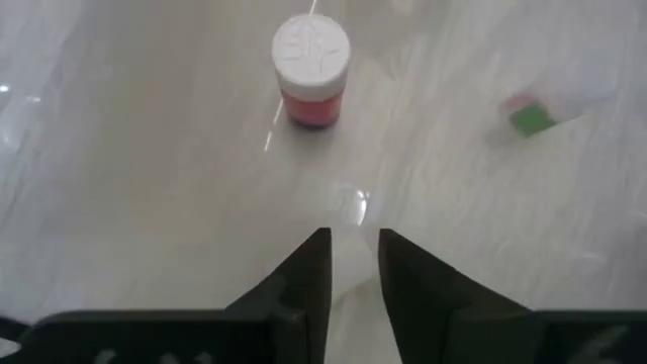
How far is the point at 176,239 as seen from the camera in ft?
0.721

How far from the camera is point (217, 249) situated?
0.220m

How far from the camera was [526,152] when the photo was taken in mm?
235

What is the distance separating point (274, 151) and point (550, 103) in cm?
20.6

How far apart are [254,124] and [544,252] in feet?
0.731

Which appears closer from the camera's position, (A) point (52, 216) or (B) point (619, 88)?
(A) point (52, 216)

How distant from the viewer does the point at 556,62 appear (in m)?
0.244

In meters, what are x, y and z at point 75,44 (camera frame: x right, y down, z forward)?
(-0.179, -0.100, 0.231)

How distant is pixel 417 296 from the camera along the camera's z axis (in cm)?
7.3

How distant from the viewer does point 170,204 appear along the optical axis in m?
0.222

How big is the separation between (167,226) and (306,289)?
0.187 meters

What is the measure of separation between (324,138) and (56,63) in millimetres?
197

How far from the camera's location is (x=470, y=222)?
22.9 centimetres

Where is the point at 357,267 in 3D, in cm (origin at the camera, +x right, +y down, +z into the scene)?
(2.1, 5.6, 22.2)

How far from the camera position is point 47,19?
0.232 metres

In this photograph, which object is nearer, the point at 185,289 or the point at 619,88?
the point at 185,289

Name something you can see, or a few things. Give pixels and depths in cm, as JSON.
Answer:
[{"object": "pink bottle", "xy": [310, 70], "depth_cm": 15.0}]
